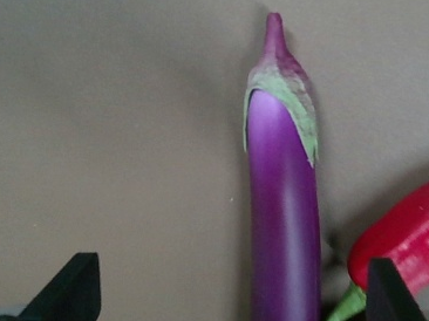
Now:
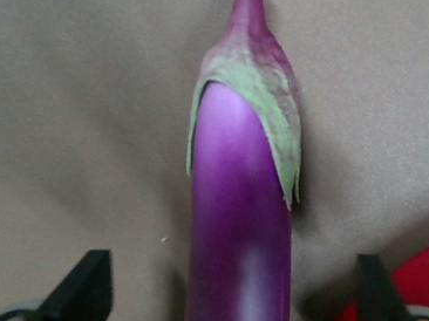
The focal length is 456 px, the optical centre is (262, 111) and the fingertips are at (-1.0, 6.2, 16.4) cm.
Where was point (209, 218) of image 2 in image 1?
[261, 184]
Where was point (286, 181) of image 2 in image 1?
[309, 149]
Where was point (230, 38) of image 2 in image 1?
[264, 60]
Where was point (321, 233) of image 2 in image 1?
[338, 185]
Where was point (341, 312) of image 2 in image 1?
[358, 239]
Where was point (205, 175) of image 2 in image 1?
[257, 152]
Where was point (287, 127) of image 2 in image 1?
[306, 114]
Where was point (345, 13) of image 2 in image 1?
[341, 34]
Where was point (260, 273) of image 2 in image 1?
[298, 224]
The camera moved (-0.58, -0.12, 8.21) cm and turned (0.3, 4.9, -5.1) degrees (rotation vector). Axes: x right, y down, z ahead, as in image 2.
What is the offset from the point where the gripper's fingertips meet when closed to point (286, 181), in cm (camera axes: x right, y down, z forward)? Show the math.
Match in image 1: (309, 149)
Lens distortion: small
Without the rotation = (309, 149) rotated by (-0.3, -4.9, 5.1) degrees = (266, 153)
Disparity in y = 153 - 181 = -28 px
Pixels from centre = 153 - 111 = 42 px
Depth = (focal length * move down - pixels from centre * move ahead) / disparity = (456 * (-0.12) - 42 * 8.21) / (-28) = (-54.72 - 344.82) / (-28) = -399.54 / (-28) = 14.3 cm
Right of the camera = (x - centre x) * depth / focal length = (286 - 262) * 14.3 / 456 = 0.8 cm
Down from the camera = (y - centre y) * depth / focal length = (181 - 111) * 14.3 / 456 = 2.2 cm
From the fingertips = (right, down, depth) - fingertips = (0.8, 2.2, 14.3) - (-1.0, 6.2, 16.4) = (1.8, -4.0, -2.1) cm
Between the fingers? no
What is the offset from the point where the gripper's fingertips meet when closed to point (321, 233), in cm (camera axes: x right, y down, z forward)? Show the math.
Match in image 1: (338, 185)
Lens distortion: small
Without the rotation = (338, 185) rotated by (-0.3, -4.9, 5.1) degrees = (292, 191)
Disparity in y = 191 - 233 = -42 px
Pixels from centre = 191 - 111 = 80 px
Depth = (focal length * move down - pixels from centre * move ahead) / disparity = (456 * (-0.12) - 80 * 8.21) / (-42) = (-54.72 - 656.8) / (-42) = -711.52 / (-42) = 16.9 cm
Right of the camera = (x - centre x) * depth / focal length = (321 - 262) * 16.9 / 456 = 2.2 cm
Down from the camera = (y - centre y) * depth / focal length = (233 - 111) * 16.9 / 456 = 4.5 cm
From the fingertips = (right, down, depth) - fingertips = (2.2, 4.5, 16.9) - (-1.0, 6.2, 16.4) = (3.2, -1.7, 0.5) cm
Between the fingers? maybe
